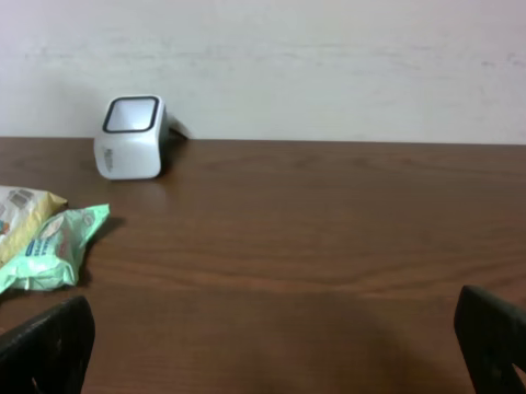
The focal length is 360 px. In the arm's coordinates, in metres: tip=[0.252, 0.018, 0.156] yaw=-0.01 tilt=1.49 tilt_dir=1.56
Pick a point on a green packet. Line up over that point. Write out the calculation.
Green packet: pixel (43, 267)
Going straight down, the gripper lands: below the image
Error right in the image ≈ -0.197 m
Error up in the image ≈ 0.169 m
Image right, in the arm's axes = (cos(yaw), sin(yaw)) = (cos(-0.01), sin(-0.01)) = (1.000, -0.010)
Image up, in the arm's axes = (-sin(yaw), cos(yaw)) = (0.010, 1.000)
Move = error right × image right + error up × image up = -0.197 × (1.000, -0.010) + 0.169 × (0.010, 1.000) = (-0.195, 0.171) m
Goal = tip + move = (0.252, 0.018) + (-0.195, 0.171) = (0.057, 0.189) m
Length of the move = √((-0.195)² + 0.171²) = 0.259 m
Already lined up (within 0.02 m)? 0.259 ≥ 0.02, so no
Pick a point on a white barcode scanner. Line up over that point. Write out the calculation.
White barcode scanner: pixel (130, 141)
Going straight down, the gripper lands: below the image
Error right in the image ≈ -0.183 m
Error up in the image ≈ 0.378 m
Image right, in the arm's axes = (cos(yaw), sin(yaw)) = (cos(-0.01), sin(-0.01)) = (1.000, -0.010)
Image up, in the arm's axes = (-sin(yaw), cos(yaw)) = (0.010, 1.000)
Move = error right × image right + error up × image up = -0.183 × (1.000, -0.010) + 0.378 × (0.010, 1.000) = (-0.179, 0.380) m
Goal = tip + move = (0.252, 0.018) + (-0.179, 0.380) = (0.073, 0.398) m
Length of the move = √((-0.179)² + 0.380²) = 0.420 m
Already lined up (within 0.02 m)? 0.420 ≥ 0.02, so no
